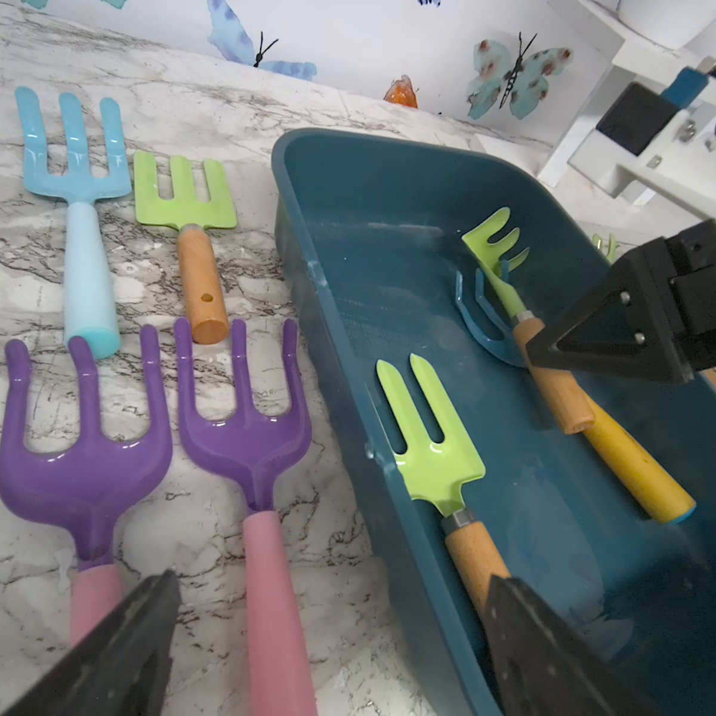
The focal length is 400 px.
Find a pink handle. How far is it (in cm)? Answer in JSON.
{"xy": [278, 619], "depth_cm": 16.2}
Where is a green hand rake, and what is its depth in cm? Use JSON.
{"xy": [493, 238], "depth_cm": 35.3}
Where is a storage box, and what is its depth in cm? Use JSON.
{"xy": [371, 247], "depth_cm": 33.3}
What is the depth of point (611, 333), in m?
0.224
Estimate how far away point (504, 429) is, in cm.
27.2
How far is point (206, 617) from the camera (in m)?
0.172
